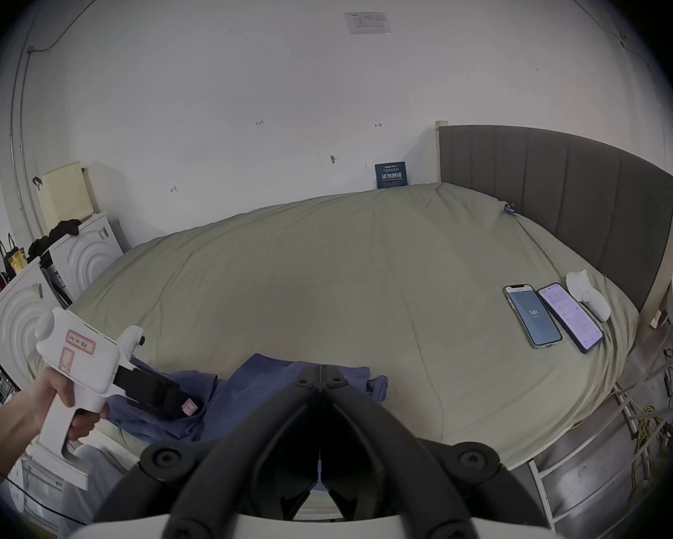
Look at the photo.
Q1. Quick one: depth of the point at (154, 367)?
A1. 30.3 cm

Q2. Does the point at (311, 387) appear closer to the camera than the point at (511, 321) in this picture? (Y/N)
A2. Y

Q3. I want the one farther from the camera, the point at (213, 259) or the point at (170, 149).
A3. the point at (170, 149)

